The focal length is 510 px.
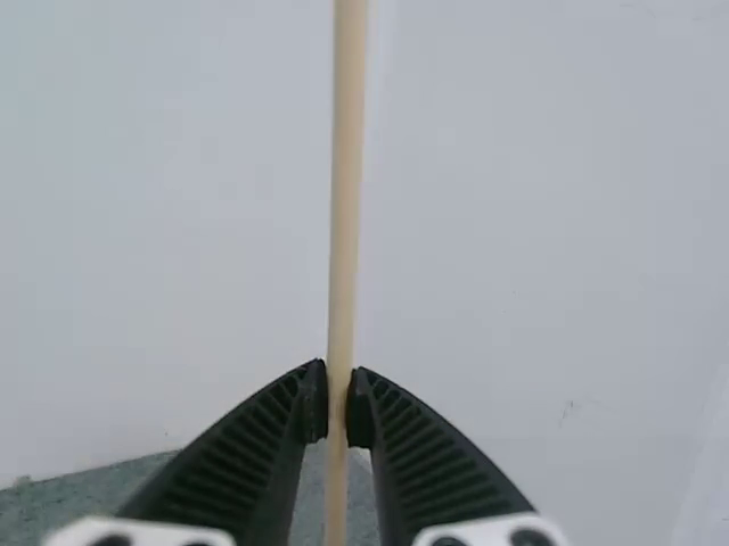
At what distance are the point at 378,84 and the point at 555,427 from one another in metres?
0.37

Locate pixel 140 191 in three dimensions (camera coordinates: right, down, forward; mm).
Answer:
(-201, -70, 440)

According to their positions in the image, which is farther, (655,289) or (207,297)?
(207,297)

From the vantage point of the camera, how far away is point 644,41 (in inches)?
14.80

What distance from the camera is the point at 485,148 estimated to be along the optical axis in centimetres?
45.8

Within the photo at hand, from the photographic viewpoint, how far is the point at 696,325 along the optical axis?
0.36 meters

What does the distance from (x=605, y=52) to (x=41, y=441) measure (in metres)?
0.57

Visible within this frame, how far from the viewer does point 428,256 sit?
1.658 feet

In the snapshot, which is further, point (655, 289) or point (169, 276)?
point (169, 276)

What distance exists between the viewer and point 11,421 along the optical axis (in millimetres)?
434

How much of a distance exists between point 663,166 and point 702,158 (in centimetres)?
2.4

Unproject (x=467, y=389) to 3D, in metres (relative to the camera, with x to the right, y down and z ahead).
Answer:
(0.087, 0.109, 0.484)

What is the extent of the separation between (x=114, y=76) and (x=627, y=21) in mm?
393

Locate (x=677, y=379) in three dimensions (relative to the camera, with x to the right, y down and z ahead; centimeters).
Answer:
(21.3, 7.5, 36.5)

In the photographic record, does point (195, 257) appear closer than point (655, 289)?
No

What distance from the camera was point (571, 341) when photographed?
413mm

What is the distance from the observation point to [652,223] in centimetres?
37.2

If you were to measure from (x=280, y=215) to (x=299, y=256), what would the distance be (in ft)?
0.17

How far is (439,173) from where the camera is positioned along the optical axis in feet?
1.61

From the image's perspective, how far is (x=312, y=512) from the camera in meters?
0.49

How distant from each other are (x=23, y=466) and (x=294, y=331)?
278mm
